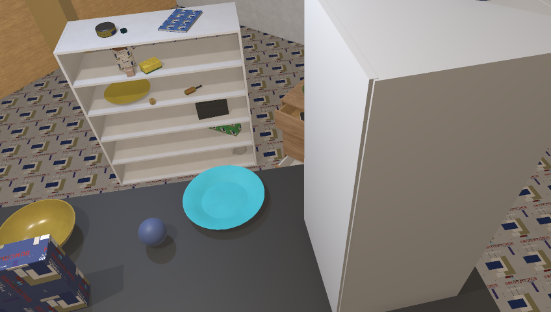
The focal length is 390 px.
[request] What's the depth of pixel <161, 168> in this frame, in metres?
[reply] 2.348 m
[request] The plate at <223, 197> to the bowl at <39, 222>, how far, in metres?
[reply] 0.472 m
[request] camera to the bowl at <39, 222> distance pls
Use metres.
[reply] 1.007 m
[request] How far back from the lens is the ball at <153, 231>, in metres?
[reply] 0.909 m
[request] How far do you reckon the ball at <153, 231> is from pixel <225, 211>, in metres?
[reply] 0.186 m
[request] Need depth of pixel <232, 223> from the camera. Use metres.
[reply] 0.964 m
[request] Please give distance of pixel <199, 178> from pixel <232, 223>. Use metres.
[reply] 0.183 m
[request] Does pixel <347, 298> or the plate at <223, 197> sit farther from the camera?
[reply] the plate at <223, 197>
